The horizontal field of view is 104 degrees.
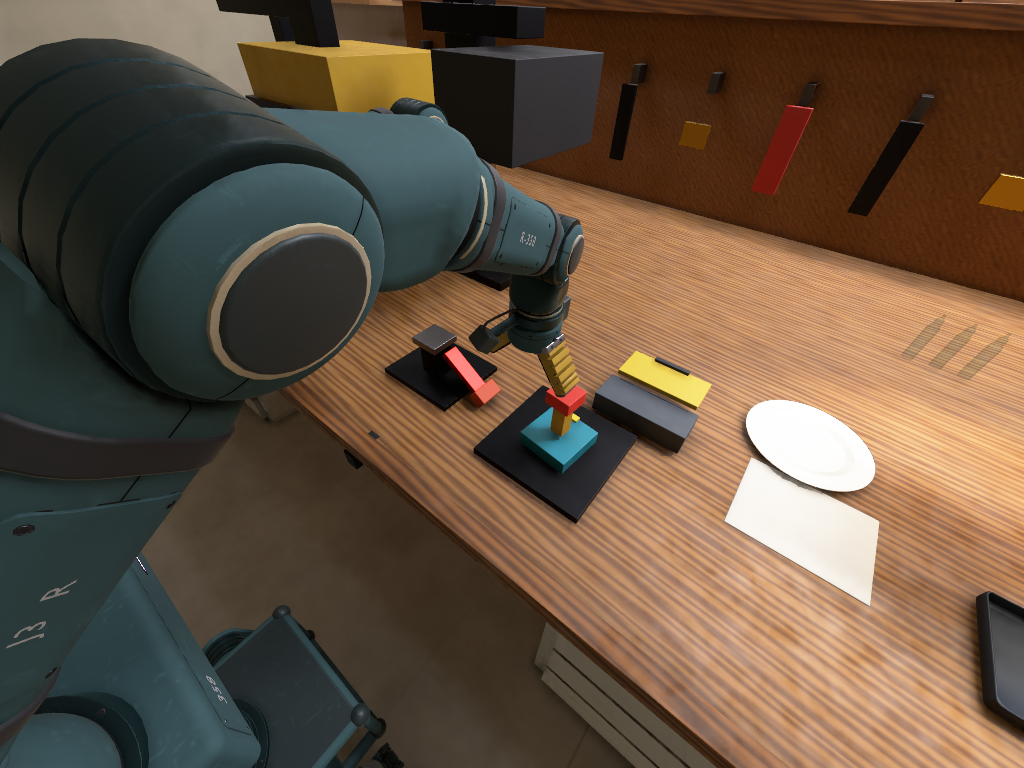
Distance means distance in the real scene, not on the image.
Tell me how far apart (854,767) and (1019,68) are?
5.781 ft

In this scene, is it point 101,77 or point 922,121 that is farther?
point 922,121

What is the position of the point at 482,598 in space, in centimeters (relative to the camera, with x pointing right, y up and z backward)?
(-9.8, -71.0, -132.7)

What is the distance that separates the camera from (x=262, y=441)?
176.0 centimetres

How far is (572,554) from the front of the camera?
65.6 cm

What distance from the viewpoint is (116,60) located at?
0.12m

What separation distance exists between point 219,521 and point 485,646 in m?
1.08

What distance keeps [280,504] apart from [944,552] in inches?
72.86

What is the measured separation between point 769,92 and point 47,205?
196.6 cm

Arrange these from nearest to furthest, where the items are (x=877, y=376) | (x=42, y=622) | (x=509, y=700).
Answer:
1. (x=42, y=622)
2. (x=877, y=376)
3. (x=509, y=700)

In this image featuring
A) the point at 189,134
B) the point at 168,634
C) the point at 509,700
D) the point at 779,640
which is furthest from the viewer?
the point at 509,700

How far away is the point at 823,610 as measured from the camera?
60.7 centimetres

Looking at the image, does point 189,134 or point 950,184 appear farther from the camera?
point 950,184

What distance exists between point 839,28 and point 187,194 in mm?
1929

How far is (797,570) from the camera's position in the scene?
0.65 meters

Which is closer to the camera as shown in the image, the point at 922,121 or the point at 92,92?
the point at 92,92

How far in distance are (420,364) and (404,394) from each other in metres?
0.09

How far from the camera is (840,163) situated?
4.655 feet

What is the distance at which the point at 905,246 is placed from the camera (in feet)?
4.68

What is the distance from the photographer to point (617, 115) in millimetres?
1683

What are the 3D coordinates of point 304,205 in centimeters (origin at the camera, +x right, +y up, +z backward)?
(-6.2, 5.3, -11.9)

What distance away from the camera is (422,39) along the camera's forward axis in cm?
218.4

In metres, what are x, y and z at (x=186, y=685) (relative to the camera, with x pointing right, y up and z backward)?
(-0.303, -0.280, -0.373)
